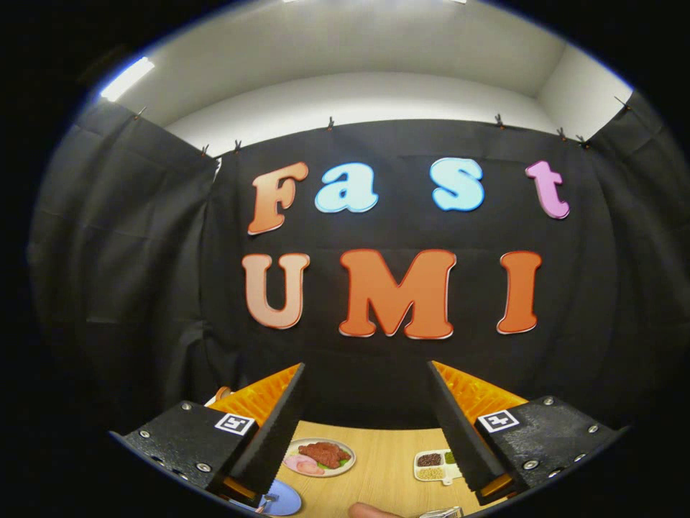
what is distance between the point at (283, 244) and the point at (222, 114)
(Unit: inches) Roughly 50.9 inches.
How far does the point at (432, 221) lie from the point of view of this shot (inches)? Roughly 22.3 inches.
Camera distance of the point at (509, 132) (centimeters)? Roughly 56.1 centimeters.
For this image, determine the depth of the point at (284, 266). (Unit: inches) Roughly 25.6 inches.
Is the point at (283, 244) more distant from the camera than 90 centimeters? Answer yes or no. No.
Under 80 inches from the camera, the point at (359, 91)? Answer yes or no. Yes.
